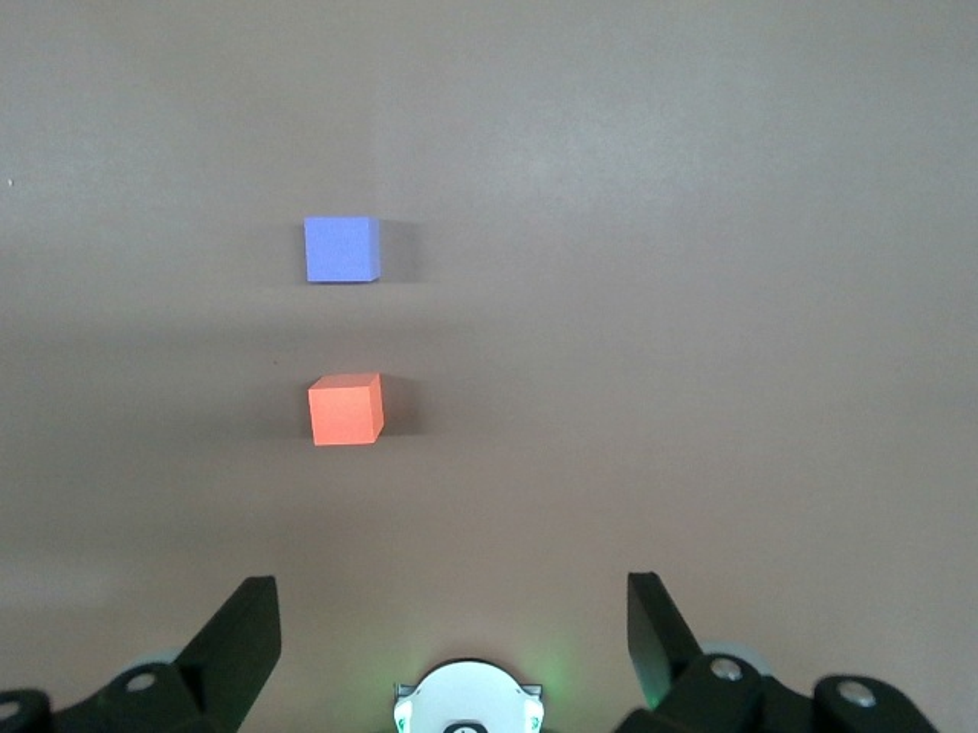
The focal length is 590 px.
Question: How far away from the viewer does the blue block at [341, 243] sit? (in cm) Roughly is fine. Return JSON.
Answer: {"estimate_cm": 56}

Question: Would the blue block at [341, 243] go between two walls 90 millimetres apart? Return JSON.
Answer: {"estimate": true}

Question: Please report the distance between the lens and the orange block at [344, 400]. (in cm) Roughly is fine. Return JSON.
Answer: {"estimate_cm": 59}

